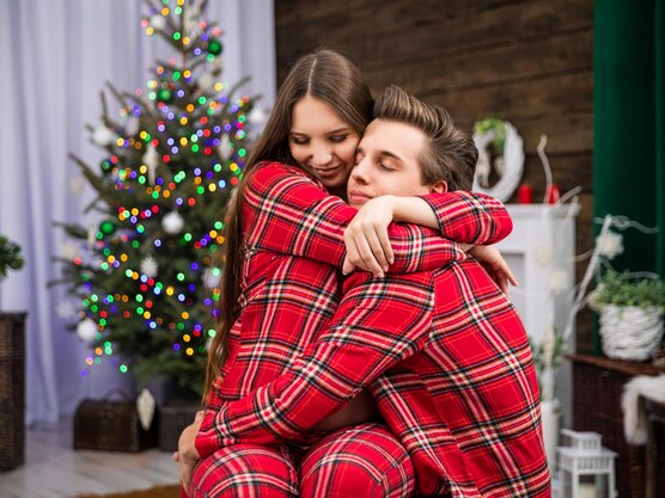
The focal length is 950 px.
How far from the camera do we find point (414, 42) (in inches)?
188

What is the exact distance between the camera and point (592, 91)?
3.94 metres

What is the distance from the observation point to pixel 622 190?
11.8 feet

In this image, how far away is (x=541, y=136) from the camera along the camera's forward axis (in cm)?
413

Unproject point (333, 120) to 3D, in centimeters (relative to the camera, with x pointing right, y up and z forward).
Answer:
(0, 23, 169)

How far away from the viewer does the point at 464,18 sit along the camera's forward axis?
449cm

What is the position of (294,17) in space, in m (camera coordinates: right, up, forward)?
(-0.22, 1.38, 5.63)

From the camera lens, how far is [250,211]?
5.50 feet

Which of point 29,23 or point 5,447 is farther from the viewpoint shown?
point 29,23

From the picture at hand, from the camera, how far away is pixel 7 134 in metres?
4.83

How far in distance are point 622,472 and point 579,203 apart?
1237 mm

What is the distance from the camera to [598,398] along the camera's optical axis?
3342 mm

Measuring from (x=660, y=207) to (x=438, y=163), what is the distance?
200 centimetres

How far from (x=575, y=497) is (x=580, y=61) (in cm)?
182

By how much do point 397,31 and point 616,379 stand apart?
2.36 meters

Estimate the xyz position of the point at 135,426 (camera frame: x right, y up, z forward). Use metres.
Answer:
(-0.86, -0.77, 4.11)

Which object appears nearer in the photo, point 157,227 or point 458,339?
point 458,339

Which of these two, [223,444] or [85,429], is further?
[85,429]

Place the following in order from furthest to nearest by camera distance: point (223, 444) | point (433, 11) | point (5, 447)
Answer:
point (433, 11), point (5, 447), point (223, 444)

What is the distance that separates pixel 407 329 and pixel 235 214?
0.51 m

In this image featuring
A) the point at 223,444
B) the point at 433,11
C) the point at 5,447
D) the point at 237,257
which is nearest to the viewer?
the point at 223,444

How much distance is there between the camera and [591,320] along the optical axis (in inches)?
158

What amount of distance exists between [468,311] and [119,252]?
114 inches
